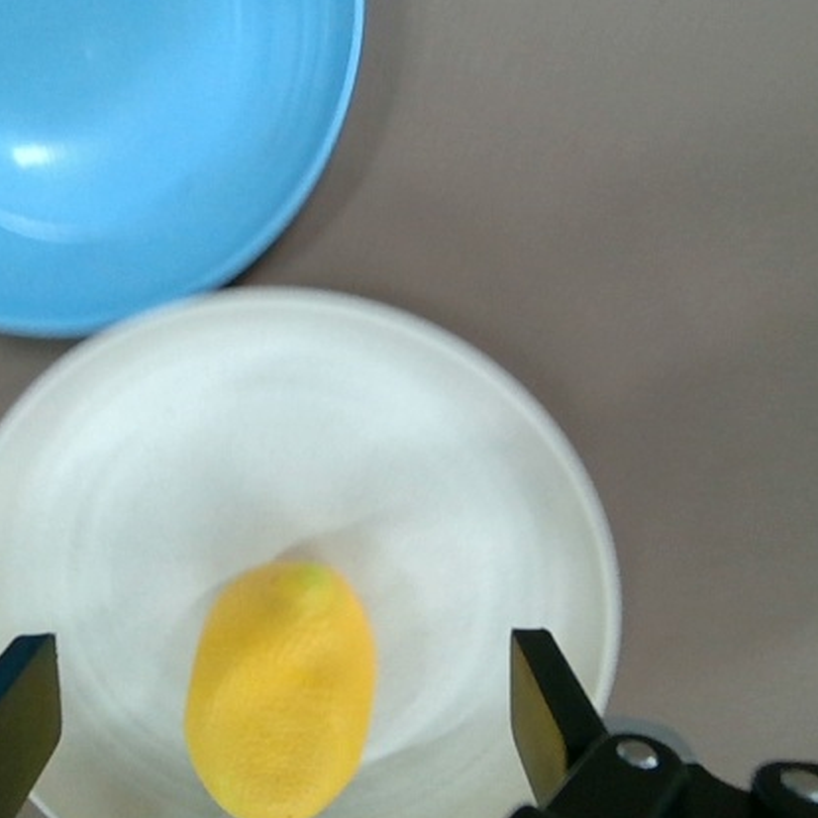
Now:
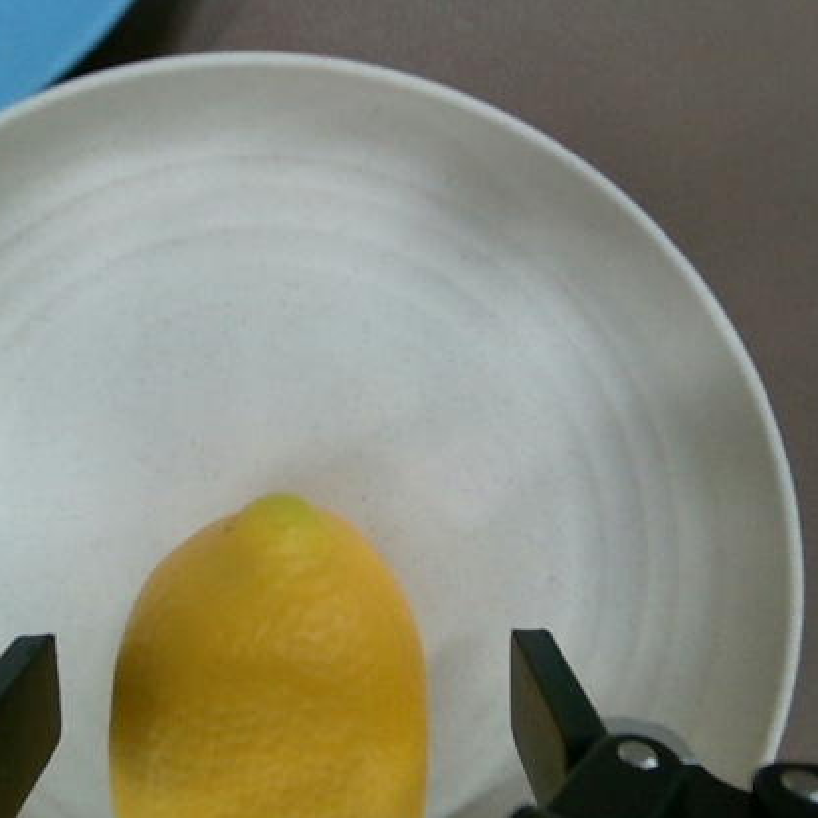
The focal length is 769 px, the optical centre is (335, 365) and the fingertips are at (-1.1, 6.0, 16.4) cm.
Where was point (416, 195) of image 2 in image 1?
[420, 379]
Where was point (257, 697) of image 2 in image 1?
[277, 681]
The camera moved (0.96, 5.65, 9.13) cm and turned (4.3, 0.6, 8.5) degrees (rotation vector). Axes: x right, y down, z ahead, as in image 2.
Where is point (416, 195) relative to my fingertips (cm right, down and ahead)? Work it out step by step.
Match in image 1: (420, 379)
Lens distortion: small
Without the rotation = (420, 379) rotated by (-4.3, -0.6, -8.5) degrees = (418, 424)
Disparity in y = 424 − 195 = 229 px
Pixels from centre = 424 − 365 = 59 px
Depth = (focal length × move down − pixels from centre × move ahead) ÷ disparity = (769 × 5.65 − 59 × 9.13) ÷ 229 = (4344.85 − 538.67) ÷ 229 = 3806.18 ÷ 229 = 16.6 cm
Right of the camera = (x − centre x) × depth ÷ focal length = (416 − 335) × 16.6 ÷ 769 = 1.7 cm
Down from the camera = (y − centre y) × depth ÷ focal length = (195 − 365) × 16.6 ÷ 769 = -3.7 cm
Offset = (right, down, depth) − fingertips = (1.7, -3.7, 16.6) − (-1.1, 6.0, 16.4) = (2.8, -9.7, 0.2) cm
If I closed now, would that point be between the fingertips? no
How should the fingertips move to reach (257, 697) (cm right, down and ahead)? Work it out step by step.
Match in image 1: (277, 681)
Lens distortion: small
Without the rotation = (277, 681) rotated by (-4.3, -0.6, -8.5) degrees = (320, 757)
Disparity in x = 320 − 257 = 63 px
Pixels from centre = 320 − 335 = -15 px
Depth = (focal length × move right − pixels from centre × move ahead) ÷ disparity = (769 × 0.96 − (-15) × 9.13) ÷ 63 = (738.24 − (-136.95)) ÷ 63 = 875.19 ÷ 63 = 13.9 cm
Right of the camera = (x − centre x) × depth ÷ focal length = (257 − 335) × 13.9 ÷ 769 = -1.4 cm
Down from the camera = (y − centre y) × depth ÷ focal length = (697 − 365) × 13.9 ÷ 769 = 6.0 cm
Offset = (right, down, depth) − fingertips = (-1.4, 6.0, 13.9) − (-1.1, 6.0, 16.4) = (-0.3, 0.0, -2.5) cm
If I closed now, would that point be between the fingertips? yes
